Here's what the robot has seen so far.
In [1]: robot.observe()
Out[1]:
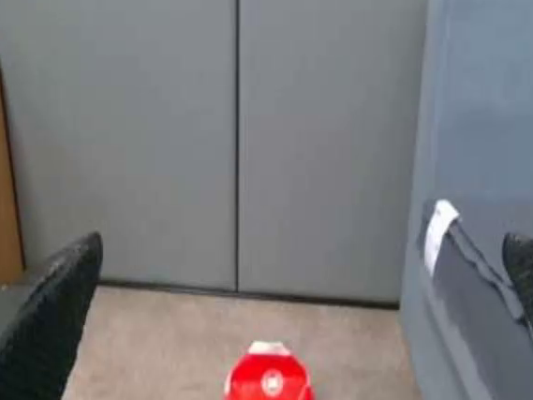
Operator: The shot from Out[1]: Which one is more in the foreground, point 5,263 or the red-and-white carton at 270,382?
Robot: The red-and-white carton at 270,382, by the look of it.
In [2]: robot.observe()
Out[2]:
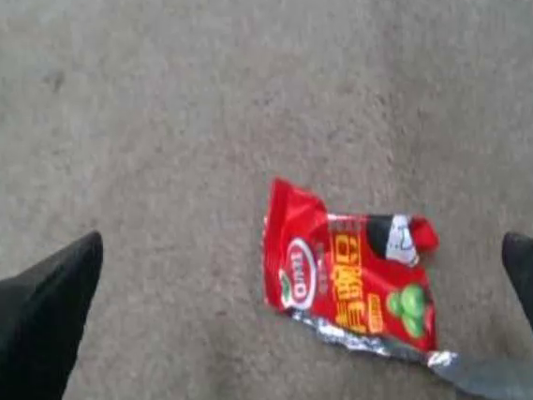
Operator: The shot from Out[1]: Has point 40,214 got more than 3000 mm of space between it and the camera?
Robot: no
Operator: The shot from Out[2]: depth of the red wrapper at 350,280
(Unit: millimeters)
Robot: Maybe 168 mm.
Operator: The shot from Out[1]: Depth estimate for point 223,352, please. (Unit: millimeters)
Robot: Maybe 999 mm.
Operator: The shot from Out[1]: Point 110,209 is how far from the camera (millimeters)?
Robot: Around 1183 mm.
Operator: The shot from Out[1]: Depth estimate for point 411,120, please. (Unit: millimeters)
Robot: It's roughly 1069 mm from the lens.
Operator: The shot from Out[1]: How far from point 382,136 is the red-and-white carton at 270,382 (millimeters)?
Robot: About 515 mm apart.
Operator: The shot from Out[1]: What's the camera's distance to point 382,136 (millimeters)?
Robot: Point 382,136 sits about 1086 mm away.
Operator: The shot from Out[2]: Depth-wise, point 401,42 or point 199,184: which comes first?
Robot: Point 199,184 is in front.
